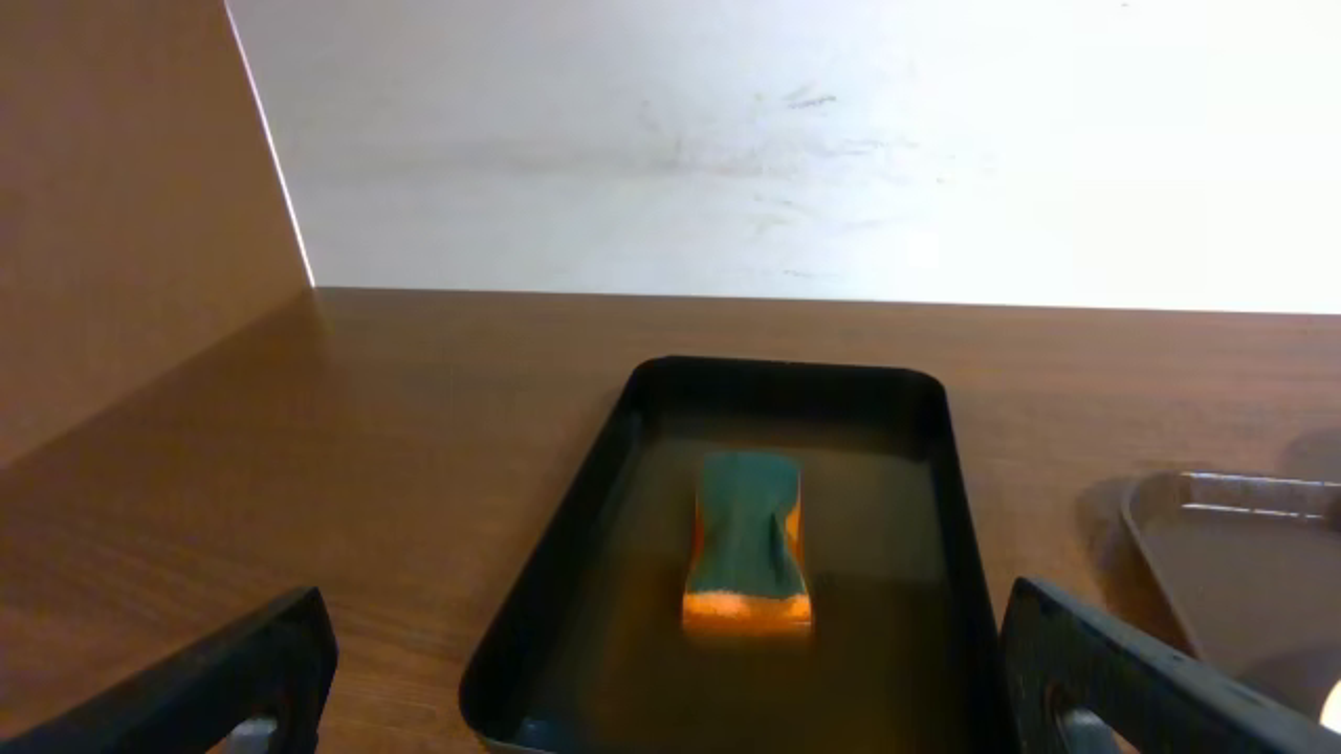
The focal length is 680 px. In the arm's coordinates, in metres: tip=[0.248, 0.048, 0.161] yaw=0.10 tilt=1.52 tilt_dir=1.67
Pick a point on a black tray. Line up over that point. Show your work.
Black tray: at (589, 679)
Going straight down, the gripper lands: below the picture
Gap right in the picture ~ -0.043 m
Gap up in the picture ~ 0.122 m
Picture right, in the arm's axes = (cos(yaw), sin(yaw)) = (cos(0.10), sin(0.10)) = (0.995, 0.100)
Picture up, in the arm's axes = (-sin(yaw), cos(yaw)) = (-0.100, 0.995)
Move = gap right * picture right + gap up * picture up = -0.043 * (0.995, 0.100) + 0.122 * (-0.100, 0.995) = (-0.055, 0.117) m
New position = tip + move = (0.248, 0.048) + (-0.055, 0.117) = (0.193, 0.165) m
Length of the move = sqrt((-0.055)**2 + 0.117**2) = 0.129 m
Lined up already (within 0.02 m)? 0.129 >= 0.02, so no
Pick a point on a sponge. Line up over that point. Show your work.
Sponge: at (746, 595)
Going straight down, the gripper lands: below the picture
Gap right in the picture ~ 0.026 m
Gap up in the picture ~ 0.147 m
Picture right, in the arm's axes = (cos(yaw), sin(yaw)) = (cos(0.10), sin(0.10)) = (0.995, 0.100)
Picture up, in the arm's axes = (-sin(yaw), cos(yaw)) = (-0.100, 0.995)
Move = gap right * picture right + gap up * picture up = 0.026 * (0.995, 0.100) + 0.147 * (-0.100, 0.995) = (0.011, 0.149) m
New position = tip + move = (0.248, 0.048) + (0.011, 0.149) = (0.259, 0.197) m
Length of the move = sqrt(0.011**2 + 0.149**2) = 0.149 m
Lined up already (within 0.02 m)? 0.149 >= 0.02, so no
